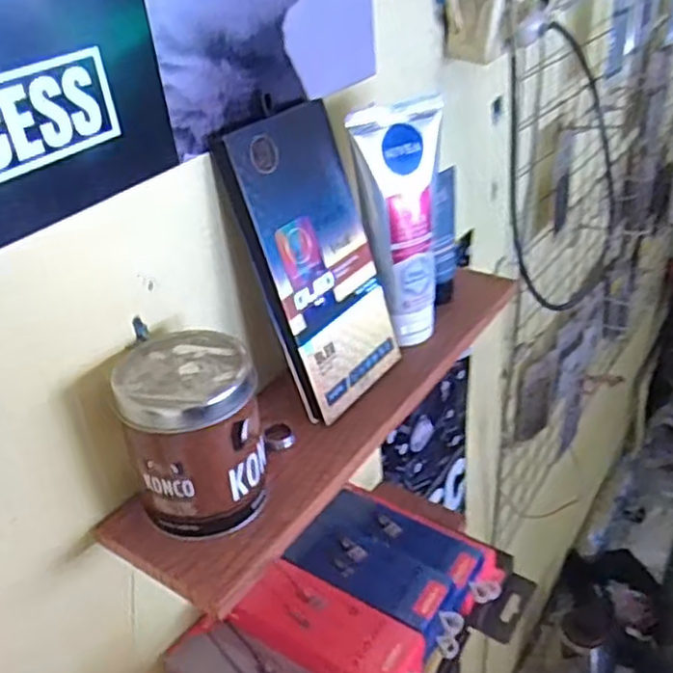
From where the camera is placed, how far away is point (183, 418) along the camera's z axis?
1.211 ft

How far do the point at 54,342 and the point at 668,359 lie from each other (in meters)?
2.33

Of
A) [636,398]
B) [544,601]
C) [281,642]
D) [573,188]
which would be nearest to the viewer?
[281,642]

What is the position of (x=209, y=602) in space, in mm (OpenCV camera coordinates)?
(-67, 140, 373)

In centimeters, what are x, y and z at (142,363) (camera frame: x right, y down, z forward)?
(-10.5, 1.5, 38.3)

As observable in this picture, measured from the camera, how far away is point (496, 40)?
1.985 ft

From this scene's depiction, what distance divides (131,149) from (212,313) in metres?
0.12

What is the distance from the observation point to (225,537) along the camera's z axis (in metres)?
0.40

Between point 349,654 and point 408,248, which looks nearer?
point 349,654

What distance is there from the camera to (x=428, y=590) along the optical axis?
498 millimetres

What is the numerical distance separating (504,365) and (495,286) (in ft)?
1.23

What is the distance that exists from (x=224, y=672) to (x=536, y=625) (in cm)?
136.8

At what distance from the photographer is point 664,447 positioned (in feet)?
7.14

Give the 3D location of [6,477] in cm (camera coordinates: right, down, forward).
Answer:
(-16.9, 7.2, 36.1)

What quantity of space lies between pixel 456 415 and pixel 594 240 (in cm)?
49.5

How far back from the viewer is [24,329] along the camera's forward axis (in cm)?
34.7

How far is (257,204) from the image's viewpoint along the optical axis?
42.7 centimetres

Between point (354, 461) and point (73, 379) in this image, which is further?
point (354, 461)

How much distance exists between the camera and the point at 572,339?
1.19m

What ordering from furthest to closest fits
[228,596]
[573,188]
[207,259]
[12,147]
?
[573,188] > [207,259] > [228,596] > [12,147]

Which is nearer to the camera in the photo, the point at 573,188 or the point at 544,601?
the point at 573,188

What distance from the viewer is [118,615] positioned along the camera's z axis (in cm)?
44.6

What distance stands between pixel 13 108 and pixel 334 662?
0.38 meters
